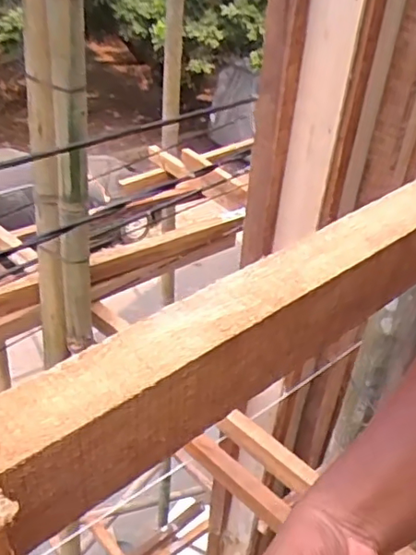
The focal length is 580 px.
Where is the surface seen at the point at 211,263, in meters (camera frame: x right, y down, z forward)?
(0.013, -0.041, 1.824)

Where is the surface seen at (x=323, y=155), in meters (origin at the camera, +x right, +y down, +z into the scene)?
(0.229, -0.240, 1.169)

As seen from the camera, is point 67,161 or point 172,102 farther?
point 172,102

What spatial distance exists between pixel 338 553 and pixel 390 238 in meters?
0.20

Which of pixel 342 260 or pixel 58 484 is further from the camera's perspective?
pixel 342 260

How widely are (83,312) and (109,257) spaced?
18.2 centimetres

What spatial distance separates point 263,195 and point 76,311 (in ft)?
1.67

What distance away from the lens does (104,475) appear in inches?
9.31

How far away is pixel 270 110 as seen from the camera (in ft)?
3.61

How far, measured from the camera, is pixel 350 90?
1.02 m

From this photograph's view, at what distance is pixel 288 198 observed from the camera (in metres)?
1.23

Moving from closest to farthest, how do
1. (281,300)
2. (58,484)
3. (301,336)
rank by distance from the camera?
1. (58,484)
2. (281,300)
3. (301,336)

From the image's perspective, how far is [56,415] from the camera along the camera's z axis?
8.39 inches

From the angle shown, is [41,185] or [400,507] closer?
[400,507]

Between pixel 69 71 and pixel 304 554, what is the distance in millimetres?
977

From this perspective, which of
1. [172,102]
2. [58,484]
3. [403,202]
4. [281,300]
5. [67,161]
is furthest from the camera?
[172,102]

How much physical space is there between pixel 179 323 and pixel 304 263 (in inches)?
3.24

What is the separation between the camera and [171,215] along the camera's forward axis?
63.79 inches

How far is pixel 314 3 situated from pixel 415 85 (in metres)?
0.30

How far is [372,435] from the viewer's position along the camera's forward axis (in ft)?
1.29

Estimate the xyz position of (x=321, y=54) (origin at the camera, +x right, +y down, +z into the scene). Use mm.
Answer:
(196, -381, 1025)

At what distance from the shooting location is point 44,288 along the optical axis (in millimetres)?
1305

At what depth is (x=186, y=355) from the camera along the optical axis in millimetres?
242
